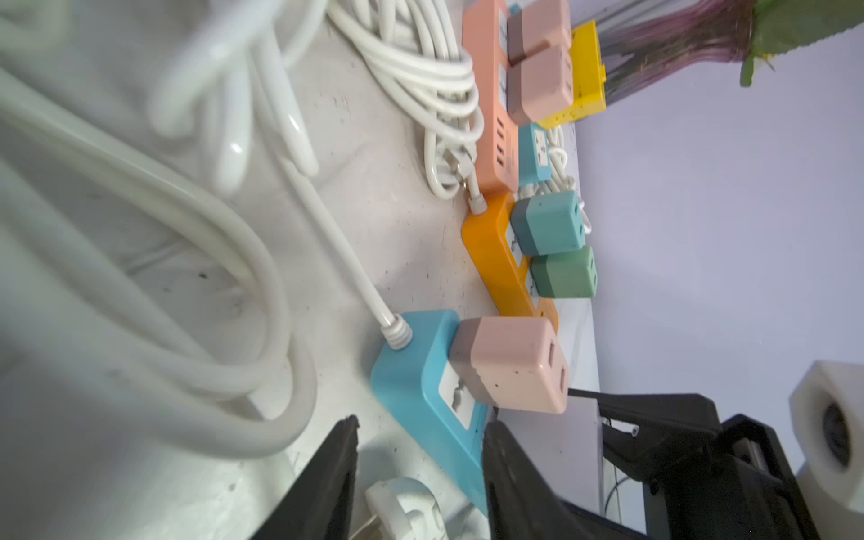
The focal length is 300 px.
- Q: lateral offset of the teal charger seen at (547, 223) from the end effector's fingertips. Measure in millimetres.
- Probably 92 millimetres right.
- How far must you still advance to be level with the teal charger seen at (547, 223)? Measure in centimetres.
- 15.6 centimetres from the fingertips.
